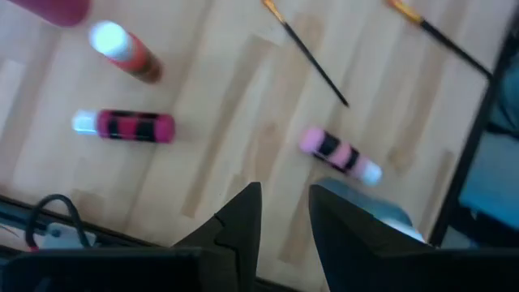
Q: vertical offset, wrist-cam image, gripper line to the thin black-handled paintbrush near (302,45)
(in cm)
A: up 6.5 centimetres
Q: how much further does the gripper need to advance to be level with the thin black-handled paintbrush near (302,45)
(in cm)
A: 24.8 centimetres
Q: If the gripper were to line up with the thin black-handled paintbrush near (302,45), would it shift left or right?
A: right
